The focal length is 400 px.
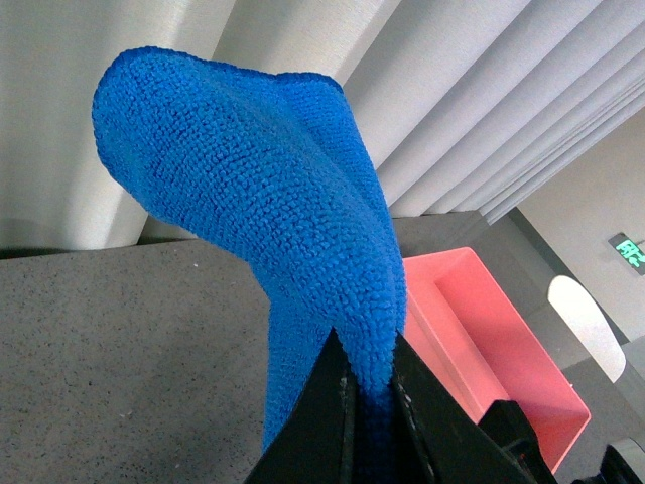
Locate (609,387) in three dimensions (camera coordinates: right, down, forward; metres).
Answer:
(0.685, 0.333, 0.949)

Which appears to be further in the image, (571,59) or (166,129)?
(571,59)

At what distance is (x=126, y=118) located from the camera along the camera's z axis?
10.8 cm

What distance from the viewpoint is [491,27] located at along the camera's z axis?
1.464 ft

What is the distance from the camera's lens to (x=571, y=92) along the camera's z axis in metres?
0.720

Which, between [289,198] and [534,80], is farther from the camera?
[534,80]

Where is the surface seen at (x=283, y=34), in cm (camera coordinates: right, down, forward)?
(-3.4, -19.2, 36.1)

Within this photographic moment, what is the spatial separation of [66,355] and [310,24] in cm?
38.4

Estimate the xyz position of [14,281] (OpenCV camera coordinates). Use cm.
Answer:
(-31.0, 3.4, 40.2)

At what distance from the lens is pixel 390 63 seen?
45.3 cm

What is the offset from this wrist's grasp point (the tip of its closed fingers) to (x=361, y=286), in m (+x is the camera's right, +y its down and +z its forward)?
(-0.001, -0.013, -0.019)

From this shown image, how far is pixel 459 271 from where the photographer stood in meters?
0.754

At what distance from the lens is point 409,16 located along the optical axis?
0.410 metres

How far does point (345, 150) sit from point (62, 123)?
0.307 metres

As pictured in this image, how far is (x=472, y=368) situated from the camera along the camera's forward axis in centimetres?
68.5

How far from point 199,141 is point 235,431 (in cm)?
39.6

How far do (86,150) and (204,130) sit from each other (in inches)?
13.06

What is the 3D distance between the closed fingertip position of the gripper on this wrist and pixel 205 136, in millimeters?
63

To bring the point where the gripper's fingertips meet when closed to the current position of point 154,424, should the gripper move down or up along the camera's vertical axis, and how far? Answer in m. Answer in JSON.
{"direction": "down", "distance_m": 0.150}

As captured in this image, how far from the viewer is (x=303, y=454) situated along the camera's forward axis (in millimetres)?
59

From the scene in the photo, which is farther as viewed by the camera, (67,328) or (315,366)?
(67,328)

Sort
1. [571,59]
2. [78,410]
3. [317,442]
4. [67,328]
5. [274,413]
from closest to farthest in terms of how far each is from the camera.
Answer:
[317,442] → [274,413] → [78,410] → [67,328] → [571,59]

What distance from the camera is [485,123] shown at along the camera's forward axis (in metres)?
0.691

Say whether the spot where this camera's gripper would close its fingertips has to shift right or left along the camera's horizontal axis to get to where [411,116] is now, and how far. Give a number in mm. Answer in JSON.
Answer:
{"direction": "right", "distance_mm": 109}

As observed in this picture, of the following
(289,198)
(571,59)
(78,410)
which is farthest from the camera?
(571,59)

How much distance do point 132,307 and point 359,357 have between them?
1.439ft

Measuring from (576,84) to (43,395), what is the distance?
2.892ft
